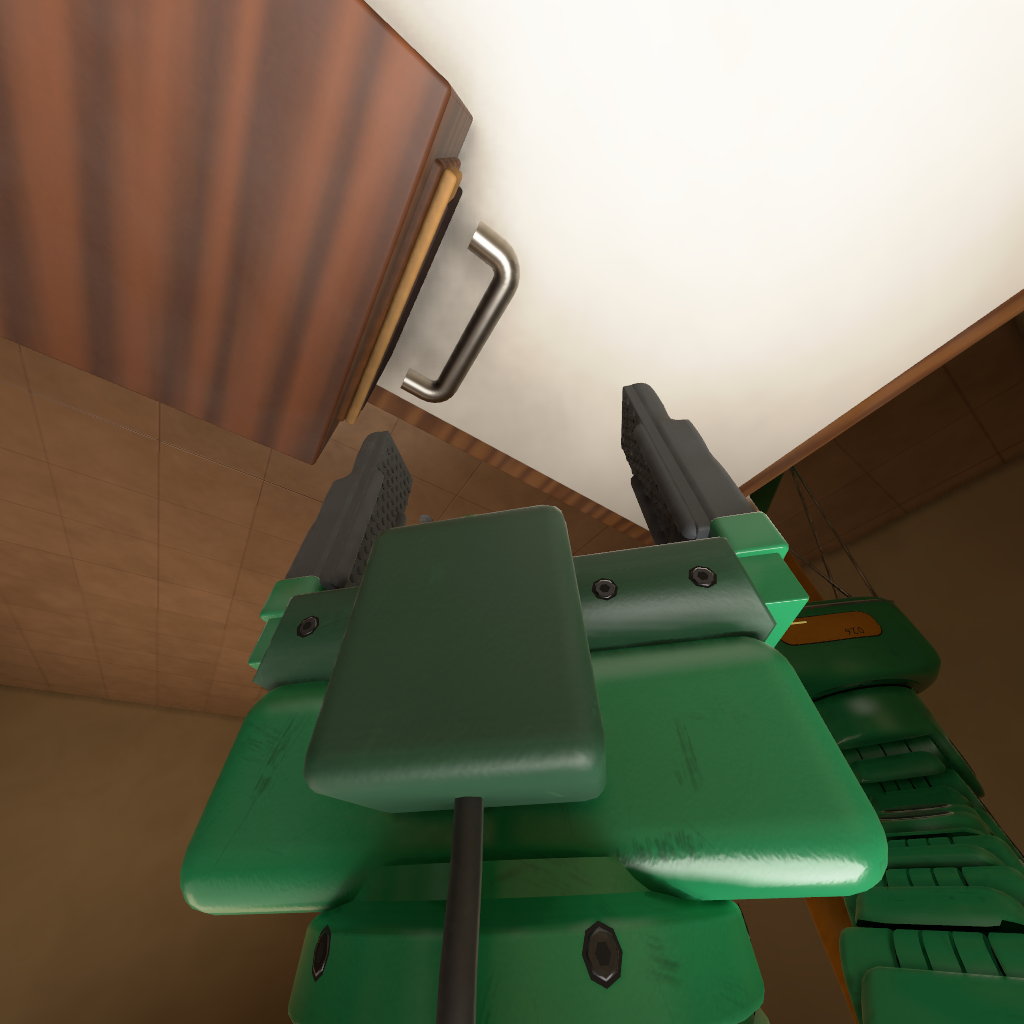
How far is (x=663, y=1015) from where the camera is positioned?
3.4cm

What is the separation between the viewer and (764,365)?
320 millimetres

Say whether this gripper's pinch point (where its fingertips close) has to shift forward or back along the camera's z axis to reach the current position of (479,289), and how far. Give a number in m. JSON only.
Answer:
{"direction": "forward", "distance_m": 0.119}

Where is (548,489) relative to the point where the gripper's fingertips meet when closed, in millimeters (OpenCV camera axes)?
(45, 5, 279)

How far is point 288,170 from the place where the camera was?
128 millimetres

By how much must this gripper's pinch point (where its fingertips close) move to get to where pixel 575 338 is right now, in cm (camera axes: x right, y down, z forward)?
(5.4, -11.2, 14.5)

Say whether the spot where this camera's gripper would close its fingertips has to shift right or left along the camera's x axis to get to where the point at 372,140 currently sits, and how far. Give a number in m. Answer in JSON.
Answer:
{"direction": "left", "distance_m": 0.045}

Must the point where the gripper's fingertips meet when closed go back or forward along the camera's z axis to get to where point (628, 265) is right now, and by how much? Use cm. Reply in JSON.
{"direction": "forward", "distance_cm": 11.0}

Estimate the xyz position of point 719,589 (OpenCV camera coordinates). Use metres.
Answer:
(0.037, 0.014, 0.064)

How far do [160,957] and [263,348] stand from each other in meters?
4.182

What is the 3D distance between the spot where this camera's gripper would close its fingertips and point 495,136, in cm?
20.3

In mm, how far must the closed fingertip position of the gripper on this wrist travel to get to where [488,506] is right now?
1336

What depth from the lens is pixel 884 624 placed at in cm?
60.6

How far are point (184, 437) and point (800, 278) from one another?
1630 mm

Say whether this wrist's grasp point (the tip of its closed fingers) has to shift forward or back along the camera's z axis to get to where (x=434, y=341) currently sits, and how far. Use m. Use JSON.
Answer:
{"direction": "forward", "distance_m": 0.144}

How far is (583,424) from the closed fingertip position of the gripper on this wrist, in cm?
22.2

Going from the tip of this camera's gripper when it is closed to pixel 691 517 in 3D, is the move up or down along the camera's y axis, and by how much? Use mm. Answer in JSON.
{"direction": "down", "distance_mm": 33}

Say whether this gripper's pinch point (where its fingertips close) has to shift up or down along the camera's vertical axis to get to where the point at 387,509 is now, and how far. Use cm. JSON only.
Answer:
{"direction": "down", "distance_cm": 3.1}

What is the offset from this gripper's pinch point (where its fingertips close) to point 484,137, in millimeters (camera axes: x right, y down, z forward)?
(-15, -193, 63)

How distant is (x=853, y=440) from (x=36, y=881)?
4937 mm
